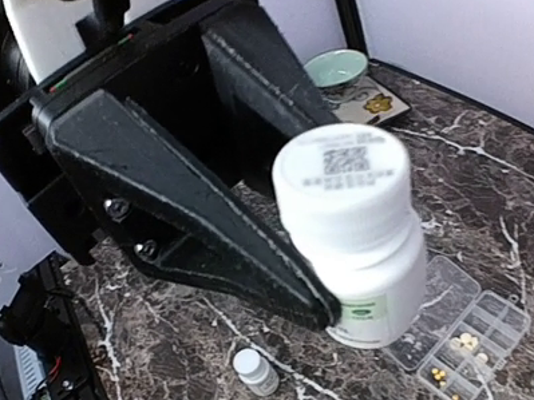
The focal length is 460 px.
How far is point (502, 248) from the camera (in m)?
0.516
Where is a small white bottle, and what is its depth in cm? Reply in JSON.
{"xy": [343, 185], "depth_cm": 7.9}
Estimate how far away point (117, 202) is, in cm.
11.8
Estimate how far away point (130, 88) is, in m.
0.115
